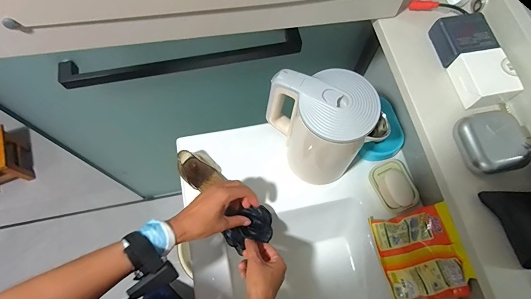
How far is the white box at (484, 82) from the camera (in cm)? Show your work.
Endpoints: (456, 91), (511, 63)
Actual span ≈ 7.7 cm
Span in pixels = √((511 − 456)² + (91 − 63)²) = 62 px
Focal length ≈ 310 px
Distance from the camera = focal length × actual span ÷ span in pixels = 310 × 7.7 ÷ 62 = 38.5 cm
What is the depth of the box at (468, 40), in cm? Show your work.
Endpoints: (433, 47), (489, 25)
Actual span ≈ 7.6 cm
Span in pixels = √((489 − 433)² + (47 − 25)²) = 60 px
Distance from the camera = focal length × actual span ÷ span in pixels = 310 × 7.6 ÷ 60 = 39.3 cm
